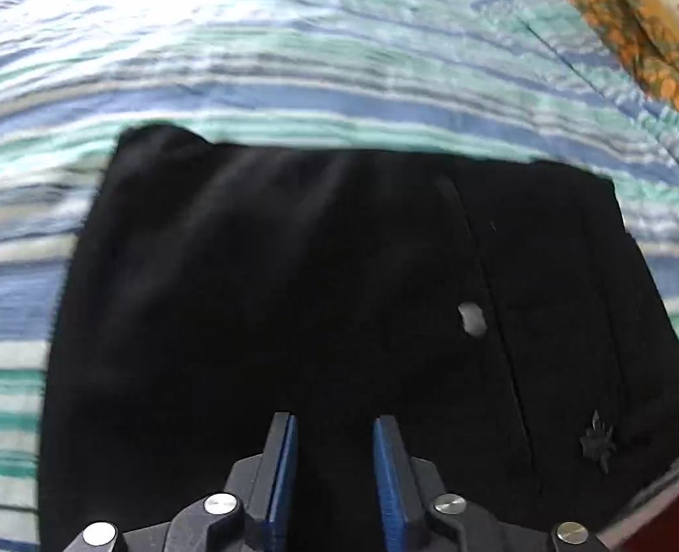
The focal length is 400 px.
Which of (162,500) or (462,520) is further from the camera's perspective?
(162,500)

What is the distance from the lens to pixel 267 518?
0.230 feet

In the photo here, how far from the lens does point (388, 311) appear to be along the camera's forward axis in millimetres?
193

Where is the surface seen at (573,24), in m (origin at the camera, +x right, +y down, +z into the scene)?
(0.619, -0.698, 0.797)

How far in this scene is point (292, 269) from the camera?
0.190 metres

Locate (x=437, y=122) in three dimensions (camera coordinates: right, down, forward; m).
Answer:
(0.104, -0.166, 0.403)

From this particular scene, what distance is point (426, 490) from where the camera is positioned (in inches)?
3.23

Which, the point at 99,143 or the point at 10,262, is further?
the point at 99,143

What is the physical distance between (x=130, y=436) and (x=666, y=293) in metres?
0.429

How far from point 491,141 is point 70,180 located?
397 millimetres

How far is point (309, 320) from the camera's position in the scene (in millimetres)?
183

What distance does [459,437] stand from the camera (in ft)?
0.561

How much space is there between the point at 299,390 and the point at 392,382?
4.3 centimetres

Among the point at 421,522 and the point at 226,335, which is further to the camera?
the point at 226,335

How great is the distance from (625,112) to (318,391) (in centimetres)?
83.2

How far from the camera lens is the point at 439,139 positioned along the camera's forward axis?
38.0cm

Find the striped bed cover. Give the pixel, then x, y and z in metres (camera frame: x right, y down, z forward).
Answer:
(143, 76), at (-0.202, -0.217, 0.354)

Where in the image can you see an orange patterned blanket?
[640, 17]

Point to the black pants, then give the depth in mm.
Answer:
[326, 311], 187 mm

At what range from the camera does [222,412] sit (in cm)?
15.6
